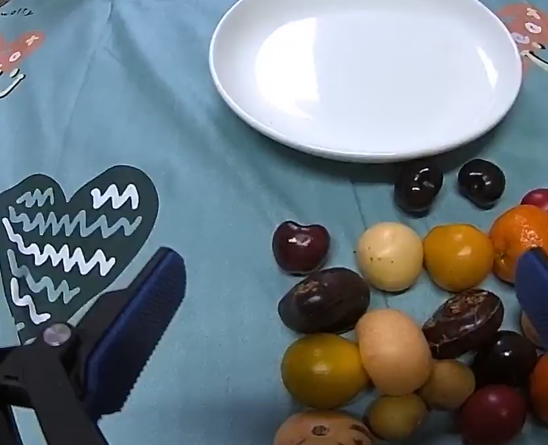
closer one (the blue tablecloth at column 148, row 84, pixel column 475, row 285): pixel column 475, row 285
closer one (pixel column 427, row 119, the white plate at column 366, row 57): pixel column 427, row 119
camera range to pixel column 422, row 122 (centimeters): 27.3
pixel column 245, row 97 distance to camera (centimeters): 29.1
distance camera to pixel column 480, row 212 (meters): 0.239
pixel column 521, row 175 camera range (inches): 9.7
